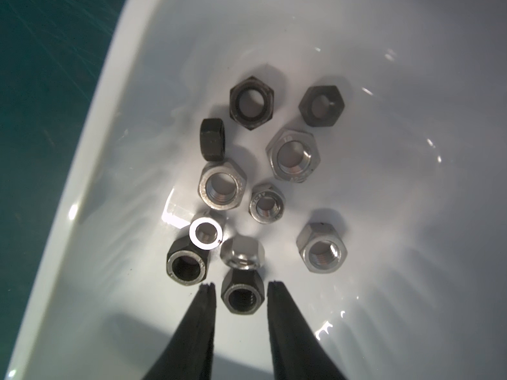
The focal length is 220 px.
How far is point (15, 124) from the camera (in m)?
0.120
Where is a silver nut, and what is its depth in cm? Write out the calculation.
Pixel: (320, 245)
Edge pixels: (302, 257), (340, 237)
Span in pixels = √((340 − 302)² + (257 − 237)²) = 43 px
Real span ≈ 2.4 cm
Depth = focal length × real span ÷ span in pixels = 220 × 2.4 ÷ 43 = 12.3 cm
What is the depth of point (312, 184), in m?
0.122
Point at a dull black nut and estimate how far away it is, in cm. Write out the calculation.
Pixel: (212, 126)
Edge pixels: (199, 140), (225, 140)
Span in pixels = 225 − 199 = 26 px
Real span ≈ 1.2 cm
Depth = focal length × real span ÷ span in pixels = 220 × 1.2 ÷ 26 = 10.2 cm
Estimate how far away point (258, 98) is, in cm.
10.8
